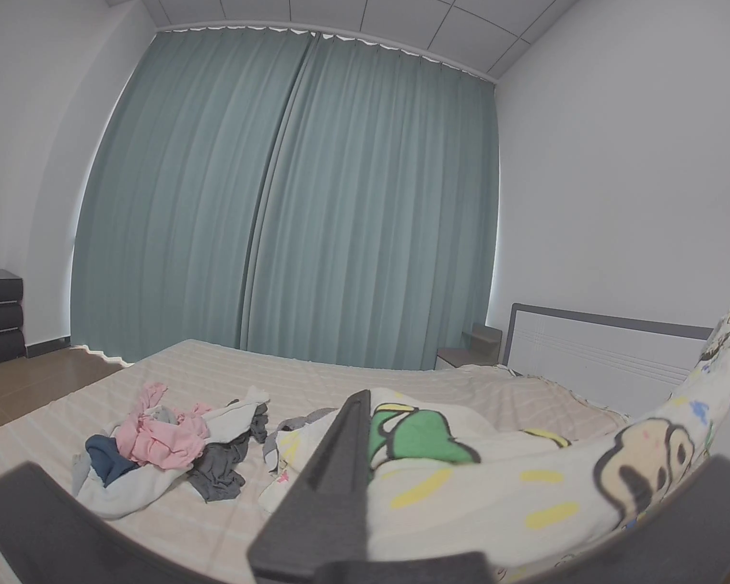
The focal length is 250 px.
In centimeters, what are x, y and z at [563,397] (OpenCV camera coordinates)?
(82.4, 46.4, 83.4)

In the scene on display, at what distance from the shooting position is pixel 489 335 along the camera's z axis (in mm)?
1665

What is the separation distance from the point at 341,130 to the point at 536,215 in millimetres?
1453

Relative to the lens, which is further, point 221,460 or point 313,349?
point 313,349

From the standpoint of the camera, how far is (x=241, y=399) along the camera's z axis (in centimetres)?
81.0

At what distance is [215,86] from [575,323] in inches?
110.90

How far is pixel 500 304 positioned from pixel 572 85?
5.132 ft

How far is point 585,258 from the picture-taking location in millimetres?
984

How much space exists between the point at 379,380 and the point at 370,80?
2.109 metres

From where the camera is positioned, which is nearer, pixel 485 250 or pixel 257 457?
pixel 257 457

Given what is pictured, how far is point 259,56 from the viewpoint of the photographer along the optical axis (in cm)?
136.4

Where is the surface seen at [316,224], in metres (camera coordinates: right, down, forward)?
(-0.316, -0.429, 1.546)

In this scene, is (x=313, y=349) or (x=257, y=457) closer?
(x=257, y=457)

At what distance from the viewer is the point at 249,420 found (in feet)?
2.102

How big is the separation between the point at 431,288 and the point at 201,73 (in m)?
2.481

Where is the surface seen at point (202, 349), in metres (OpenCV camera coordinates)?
(-0.856, 0.318, 1.171)

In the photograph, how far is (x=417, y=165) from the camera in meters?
1.632

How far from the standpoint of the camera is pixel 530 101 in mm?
1305

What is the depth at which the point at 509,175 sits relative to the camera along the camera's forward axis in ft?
5.356

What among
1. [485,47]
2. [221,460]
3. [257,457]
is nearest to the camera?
[221,460]

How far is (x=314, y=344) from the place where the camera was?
160.1 cm

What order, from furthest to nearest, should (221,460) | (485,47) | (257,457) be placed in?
(485,47)
(257,457)
(221,460)

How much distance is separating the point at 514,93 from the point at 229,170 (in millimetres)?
2318
